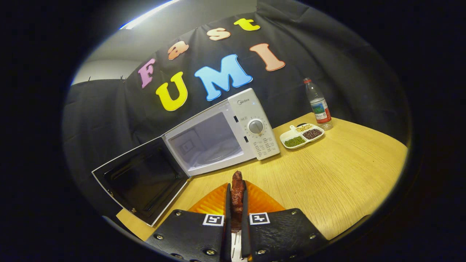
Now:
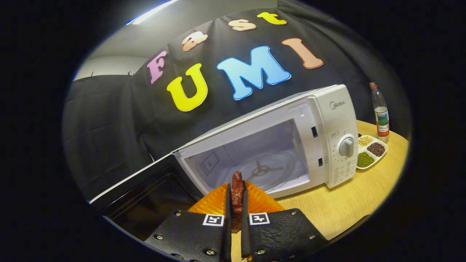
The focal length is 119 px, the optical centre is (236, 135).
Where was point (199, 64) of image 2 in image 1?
[181, 72]
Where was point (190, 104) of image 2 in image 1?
[175, 105]
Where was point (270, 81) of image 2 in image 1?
[235, 84]
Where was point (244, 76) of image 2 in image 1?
[215, 82]
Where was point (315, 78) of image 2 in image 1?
[276, 78]
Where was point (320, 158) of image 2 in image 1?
[245, 136]
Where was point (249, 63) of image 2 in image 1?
[219, 70]
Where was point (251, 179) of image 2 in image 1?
[212, 156]
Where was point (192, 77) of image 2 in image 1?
[175, 83]
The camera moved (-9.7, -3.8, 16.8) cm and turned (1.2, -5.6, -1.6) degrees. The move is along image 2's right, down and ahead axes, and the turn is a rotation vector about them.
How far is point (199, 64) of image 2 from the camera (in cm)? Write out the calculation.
Same point in image 1: (181, 72)
Lens distortion: too large to triangulate
Depth ~ 58.6 cm
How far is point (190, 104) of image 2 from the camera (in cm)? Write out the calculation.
Same point in image 1: (175, 105)
Lens distortion: too large to triangulate
Depth ~ 64.7 cm
